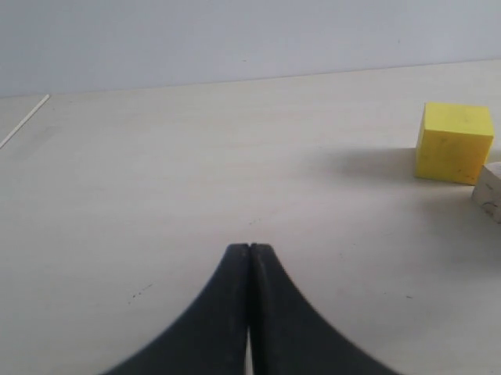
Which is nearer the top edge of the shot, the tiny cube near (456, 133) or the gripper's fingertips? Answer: The tiny cube near (456, 133) is closer to the top edge than the gripper's fingertips.
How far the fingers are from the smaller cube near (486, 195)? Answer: I estimate 32.2 cm.
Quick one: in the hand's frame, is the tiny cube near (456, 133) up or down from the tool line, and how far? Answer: Go 2.4 cm down.
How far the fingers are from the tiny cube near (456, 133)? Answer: I estimate 32.2 cm.
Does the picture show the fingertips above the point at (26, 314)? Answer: Yes.
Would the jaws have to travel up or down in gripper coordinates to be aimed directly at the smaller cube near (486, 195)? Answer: Go down.
